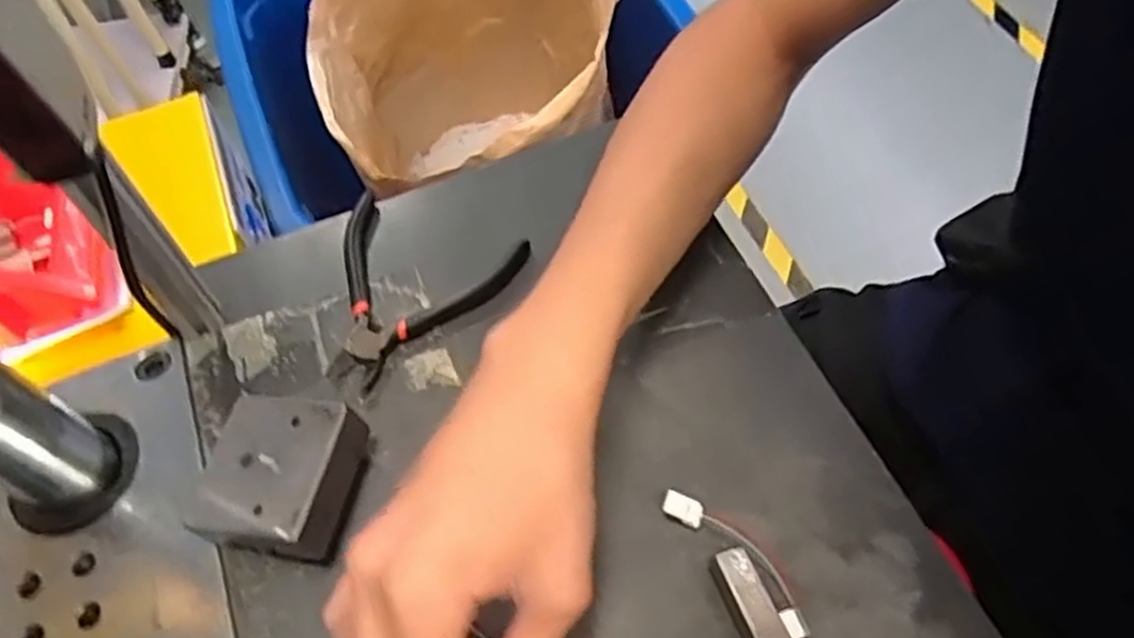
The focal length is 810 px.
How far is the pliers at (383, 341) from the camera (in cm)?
43.2
